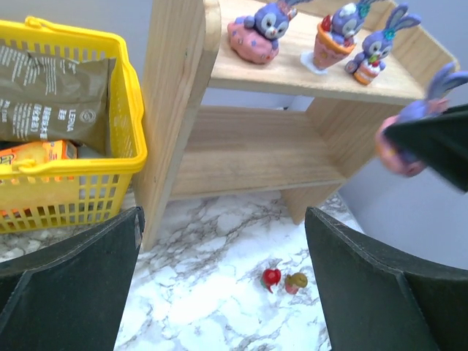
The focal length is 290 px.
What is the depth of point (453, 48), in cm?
61.8
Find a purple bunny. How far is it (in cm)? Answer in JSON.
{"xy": [377, 45], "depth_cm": 34.9}
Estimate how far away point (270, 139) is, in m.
0.58
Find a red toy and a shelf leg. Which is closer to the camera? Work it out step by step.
Red toy: pixel (272, 276), depth ≈ 59.3 cm
Shelf leg: pixel (183, 47), depth ≈ 28.3 cm
Depths: 28.3 < 59.3
Answer: shelf leg
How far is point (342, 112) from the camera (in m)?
0.59
